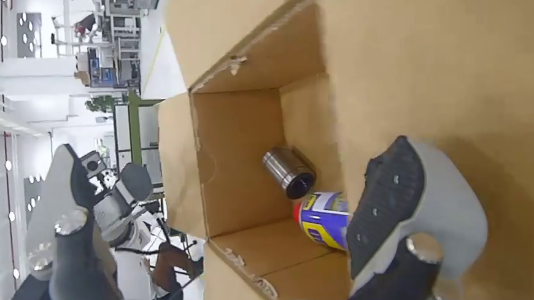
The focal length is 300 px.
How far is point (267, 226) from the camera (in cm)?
48.9
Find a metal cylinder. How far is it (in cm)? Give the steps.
Location: (292, 175)
Endpoints: (276, 180), (302, 161)
Size in the image = √((302 - 276)² + (180 - 161)²) = 32 px
Actual size ≈ 4.8 cm
Distance from the camera = focal length × actual size / size in the image = 300 × 4.8 / 32 = 45.0 cm
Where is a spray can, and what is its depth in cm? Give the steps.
Location: (322, 215)
Endpoints: (319, 243), (323, 191)
Size in the image = √((323 - 319)² + (243 - 191)²) = 52 px
Actual size ≈ 5.9 cm
Distance from the camera = focal length × actual size / size in the image = 300 × 5.9 / 52 = 34.0 cm
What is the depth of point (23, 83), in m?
5.392
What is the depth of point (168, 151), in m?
0.514
